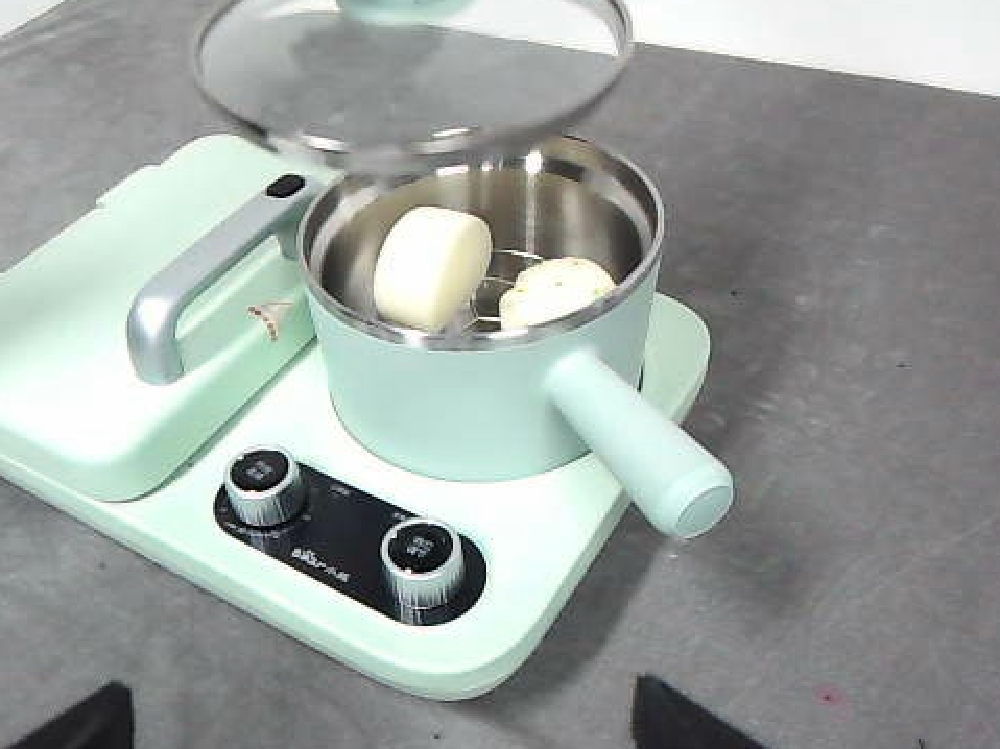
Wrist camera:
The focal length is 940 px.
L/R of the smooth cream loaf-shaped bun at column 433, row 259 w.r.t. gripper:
right
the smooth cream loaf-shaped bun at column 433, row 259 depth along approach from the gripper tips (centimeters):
33
